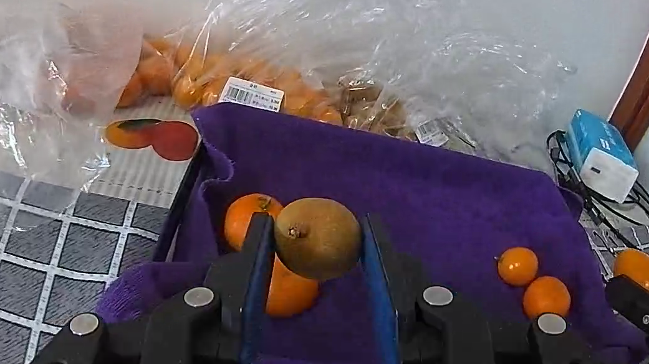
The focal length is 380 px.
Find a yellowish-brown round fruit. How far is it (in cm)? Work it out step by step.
Location: (317, 234)
Endpoints: (318, 198), (318, 280)
Size in pixels = 280 - 198 = 82 px
Physical size ≈ 2.5 cm
Distance from the camera = focal length * physical size / size in pixels = 380 * 2.5 / 82 = 11.6 cm
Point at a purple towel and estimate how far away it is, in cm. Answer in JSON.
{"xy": [452, 210], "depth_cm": 31.9}
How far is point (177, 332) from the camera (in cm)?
6.5
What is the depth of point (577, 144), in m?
0.460
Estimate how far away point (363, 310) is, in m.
0.219
